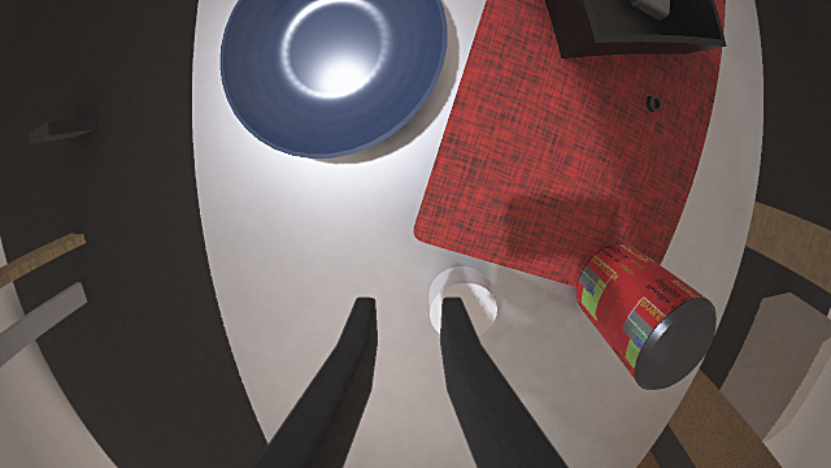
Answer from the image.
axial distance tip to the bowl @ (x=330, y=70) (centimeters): 14
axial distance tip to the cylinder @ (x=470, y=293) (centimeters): 10
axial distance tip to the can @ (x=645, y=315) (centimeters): 4
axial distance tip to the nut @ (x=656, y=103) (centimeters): 13
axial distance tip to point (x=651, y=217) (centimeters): 13
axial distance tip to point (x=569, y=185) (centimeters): 13
